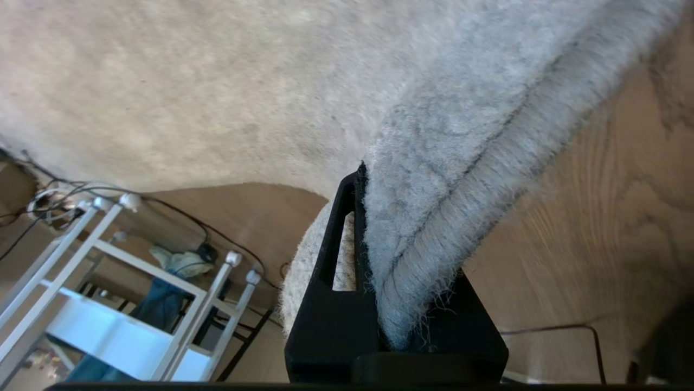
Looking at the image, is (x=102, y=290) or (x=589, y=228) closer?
(x=589, y=228)

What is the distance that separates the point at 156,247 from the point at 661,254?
1.58 meters

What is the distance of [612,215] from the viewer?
389 mm

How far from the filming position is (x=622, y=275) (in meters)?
0.47

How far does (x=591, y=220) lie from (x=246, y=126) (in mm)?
448

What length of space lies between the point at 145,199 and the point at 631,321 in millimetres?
1113

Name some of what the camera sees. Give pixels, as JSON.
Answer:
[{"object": "white metal rack", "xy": [135, 294]}]

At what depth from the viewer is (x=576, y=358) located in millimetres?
802

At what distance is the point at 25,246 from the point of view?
1.29 meters

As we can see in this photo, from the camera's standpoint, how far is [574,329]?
0.67 meters

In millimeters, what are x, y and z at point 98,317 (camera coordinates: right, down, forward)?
(-832, 390, 1180)

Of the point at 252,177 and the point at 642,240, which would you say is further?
the point at 252,177

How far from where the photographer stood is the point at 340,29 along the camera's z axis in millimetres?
307

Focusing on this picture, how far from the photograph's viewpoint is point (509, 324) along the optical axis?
0.78m

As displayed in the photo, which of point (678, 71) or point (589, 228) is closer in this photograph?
point (678, 71)

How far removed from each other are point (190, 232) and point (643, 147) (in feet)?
3.60

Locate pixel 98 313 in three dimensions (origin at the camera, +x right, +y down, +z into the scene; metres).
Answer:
(-0.833, 0.376, 1.183)

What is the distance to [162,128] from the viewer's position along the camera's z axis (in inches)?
22.55
